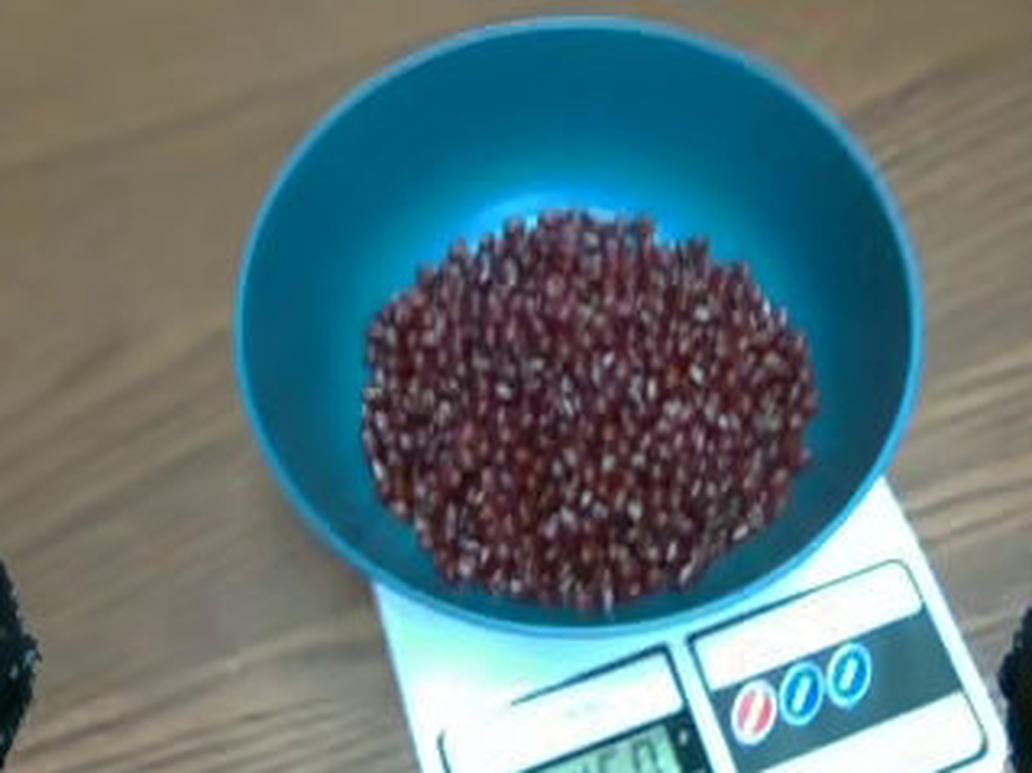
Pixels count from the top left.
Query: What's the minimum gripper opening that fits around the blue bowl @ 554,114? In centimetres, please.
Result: 16.7cm
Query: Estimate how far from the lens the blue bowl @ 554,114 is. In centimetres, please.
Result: 32.2cm
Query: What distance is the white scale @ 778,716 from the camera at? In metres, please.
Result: 0.286m
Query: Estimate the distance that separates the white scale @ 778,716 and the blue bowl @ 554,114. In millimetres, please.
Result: 183mm
